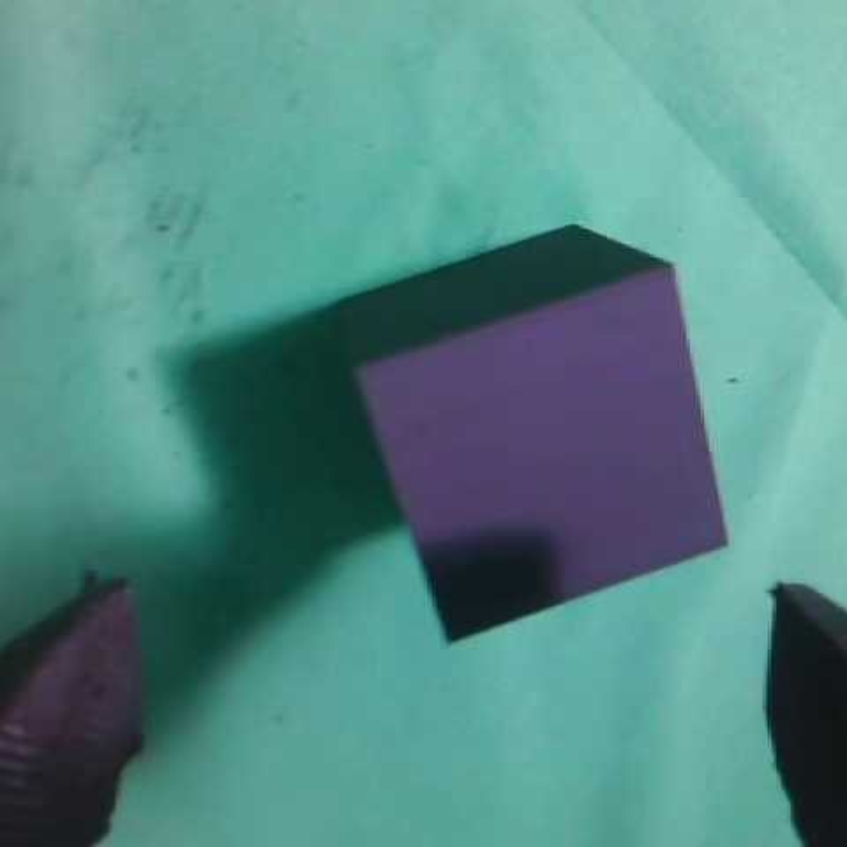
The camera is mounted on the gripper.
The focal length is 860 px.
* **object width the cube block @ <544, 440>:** 5.8 centimetres
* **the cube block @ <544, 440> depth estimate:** 15.7 centimetres
